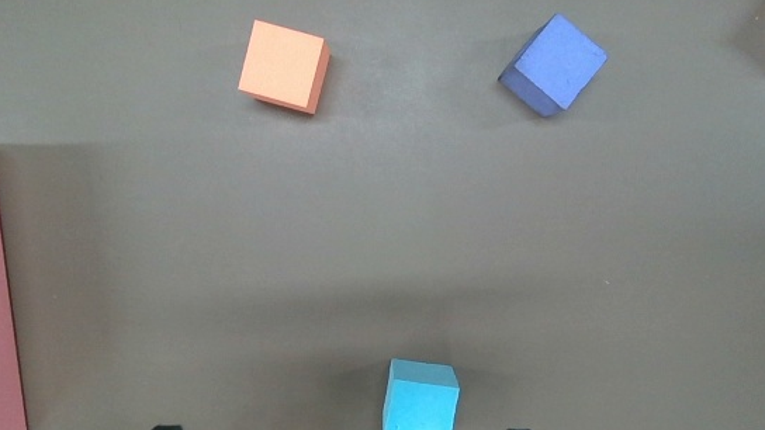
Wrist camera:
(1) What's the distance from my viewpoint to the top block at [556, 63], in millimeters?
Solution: 455 millimeters
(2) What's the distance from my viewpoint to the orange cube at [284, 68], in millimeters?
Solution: 449 millimeters
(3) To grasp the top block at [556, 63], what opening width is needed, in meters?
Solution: 0.075 meters
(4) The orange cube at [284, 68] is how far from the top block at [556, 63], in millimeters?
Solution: 226 millimeters
